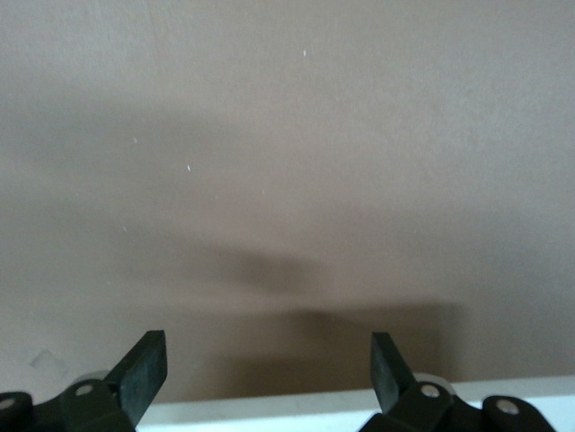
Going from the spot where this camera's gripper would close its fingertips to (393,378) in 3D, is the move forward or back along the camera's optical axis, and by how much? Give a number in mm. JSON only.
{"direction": "back", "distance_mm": 47}

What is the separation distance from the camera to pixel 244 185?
8.50 inches

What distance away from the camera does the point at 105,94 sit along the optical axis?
203mm

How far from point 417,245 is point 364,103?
9.5cm

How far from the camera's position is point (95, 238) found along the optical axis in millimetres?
226

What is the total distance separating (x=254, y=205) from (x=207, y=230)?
0.114 feet

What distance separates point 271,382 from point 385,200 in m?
0.155

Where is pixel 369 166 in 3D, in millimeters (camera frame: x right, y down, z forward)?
(48, -32, 212)

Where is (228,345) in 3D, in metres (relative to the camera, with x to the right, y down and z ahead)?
(-0.044, 0.089, 0.246)

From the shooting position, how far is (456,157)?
8.25 inches

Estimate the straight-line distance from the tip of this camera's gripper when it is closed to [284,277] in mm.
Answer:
72

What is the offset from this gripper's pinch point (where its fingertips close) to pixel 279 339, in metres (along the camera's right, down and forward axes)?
(0.003, 0.022, 0.080)

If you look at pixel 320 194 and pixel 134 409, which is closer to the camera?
pixel 134 409

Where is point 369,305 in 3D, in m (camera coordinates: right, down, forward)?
(0.054, 0.058, 0.237)

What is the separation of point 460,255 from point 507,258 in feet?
0.103

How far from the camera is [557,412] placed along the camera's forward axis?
0.625 feet

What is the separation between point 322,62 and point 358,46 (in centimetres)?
2.1

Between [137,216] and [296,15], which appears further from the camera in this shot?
[137,216]

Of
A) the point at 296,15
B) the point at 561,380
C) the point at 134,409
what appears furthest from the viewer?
the point at 561,380

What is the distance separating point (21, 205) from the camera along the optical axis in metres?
0.221

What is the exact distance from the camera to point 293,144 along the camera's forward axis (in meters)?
0.209

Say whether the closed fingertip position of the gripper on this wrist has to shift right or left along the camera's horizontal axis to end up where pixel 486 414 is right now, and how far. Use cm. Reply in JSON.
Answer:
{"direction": "right", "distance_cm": 6.5}

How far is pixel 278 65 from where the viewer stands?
0.197 meters

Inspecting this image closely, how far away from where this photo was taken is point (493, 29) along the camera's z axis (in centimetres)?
19.1

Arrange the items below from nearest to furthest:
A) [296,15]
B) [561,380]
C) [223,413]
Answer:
[223,413] → [296,15] → [561,380]

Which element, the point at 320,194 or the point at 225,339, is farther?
the point at 225,339

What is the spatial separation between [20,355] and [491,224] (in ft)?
1.114
